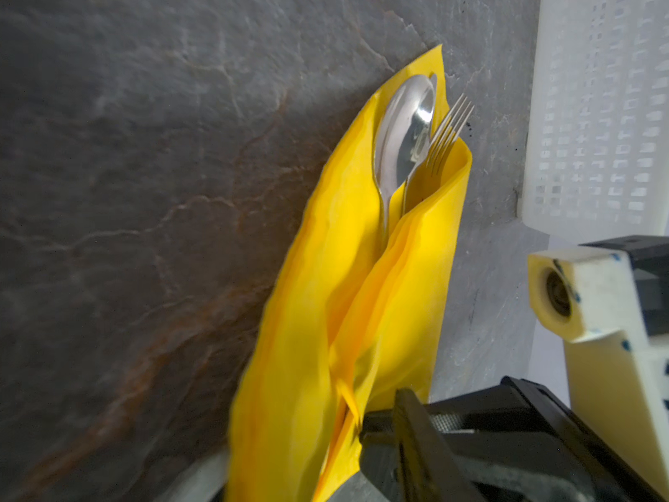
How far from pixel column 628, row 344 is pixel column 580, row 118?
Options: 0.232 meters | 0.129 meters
0.232 meters
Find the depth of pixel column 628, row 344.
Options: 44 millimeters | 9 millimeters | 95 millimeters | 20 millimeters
95 millimeters
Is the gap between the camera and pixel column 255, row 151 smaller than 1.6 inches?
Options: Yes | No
No
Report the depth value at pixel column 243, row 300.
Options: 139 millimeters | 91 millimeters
91 millimeters
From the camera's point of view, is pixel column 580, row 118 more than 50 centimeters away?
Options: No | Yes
No
